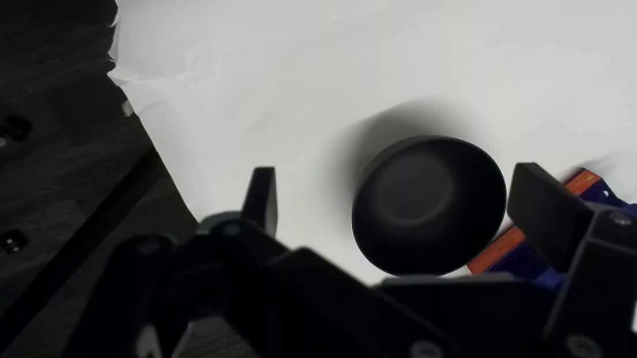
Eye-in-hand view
Query: From where this photo was taken, how far away is the point at (x=153, y=239)? I need it in inches. Just the number.
Result: 4.1
Query: What is the distance between the camera and the point at (x=545, y=214)? I need it in inches. Just the number.
Result: 5.3
Query: Using depth, how far is the point at (x=490, y=148) from the point at (x=488, y=104)? I need it in inches. Just the number.
Result: 2.1
Query: Estimate depth: the point at (x=347, y=18). I need it in inches. Just the number.
Result: 17.7
